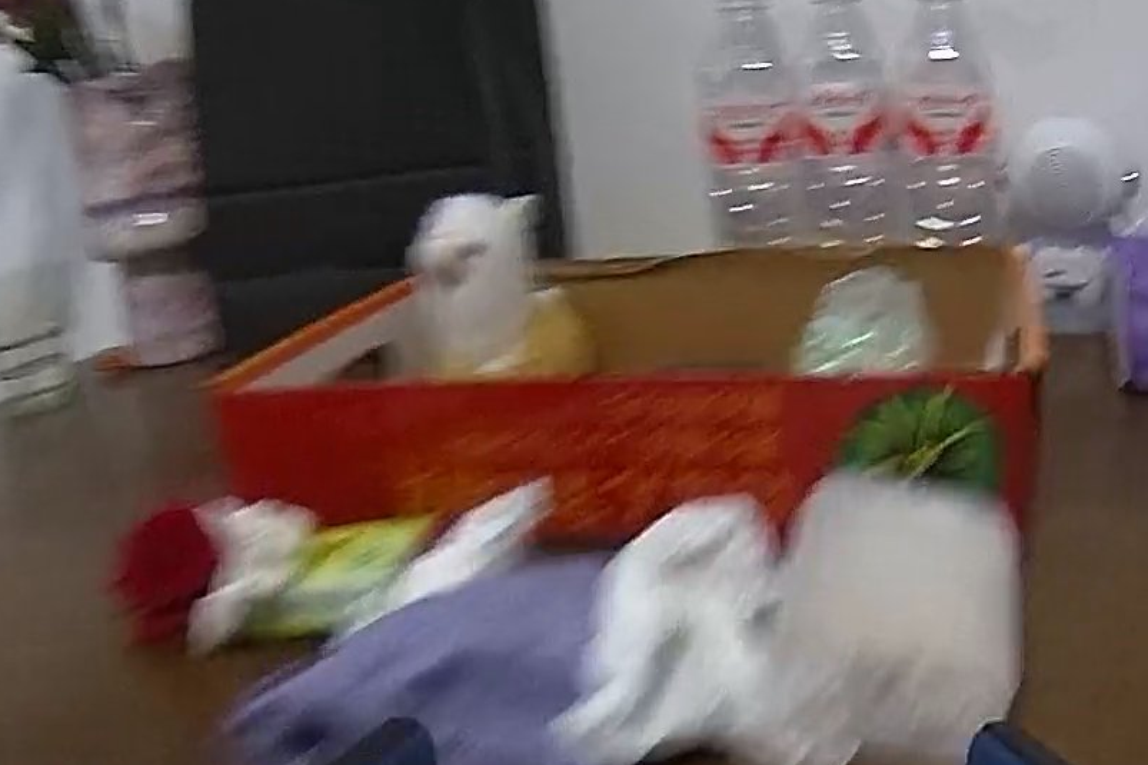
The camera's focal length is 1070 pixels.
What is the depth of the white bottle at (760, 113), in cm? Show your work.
Real size ~ 6.3 cm
Edges: (697, 117), (797, 112)
Apparent size = sqrt((797 - 697)**2 + (117 - 112)**2) = 100 px
Depth = focal length * real size / apparent size = 1070 * 6.3 / 100 = 67.4 cm
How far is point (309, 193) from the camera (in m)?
0.665
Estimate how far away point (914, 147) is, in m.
0.616
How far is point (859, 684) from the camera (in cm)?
25.6
